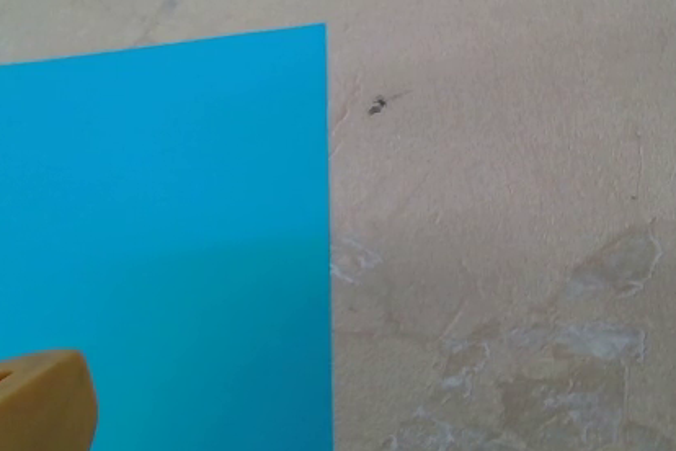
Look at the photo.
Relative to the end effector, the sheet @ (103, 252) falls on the left.
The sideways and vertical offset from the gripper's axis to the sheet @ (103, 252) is 0.088 metres to the left and 0.035 metres down.
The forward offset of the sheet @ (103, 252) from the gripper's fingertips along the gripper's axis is 0.079 metres.
